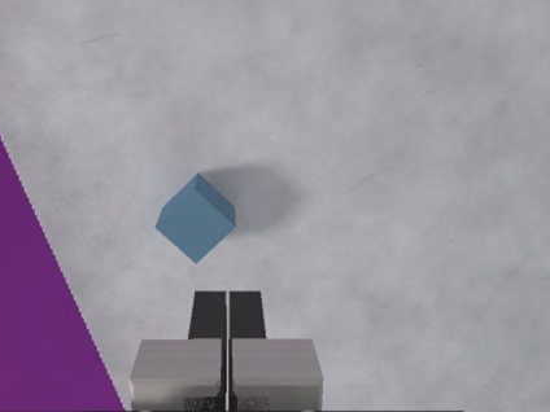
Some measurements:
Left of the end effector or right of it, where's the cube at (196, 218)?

Hmm, left.

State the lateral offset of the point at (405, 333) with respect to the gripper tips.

For the point at (405, 333): 19.4 centimeters to the right.

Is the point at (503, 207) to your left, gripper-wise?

No.

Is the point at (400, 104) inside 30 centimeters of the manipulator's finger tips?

No.

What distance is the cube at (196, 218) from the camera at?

Roughly 41.8 centimeters.

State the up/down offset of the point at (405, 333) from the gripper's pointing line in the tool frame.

Offset is 22.0 centimeters down.

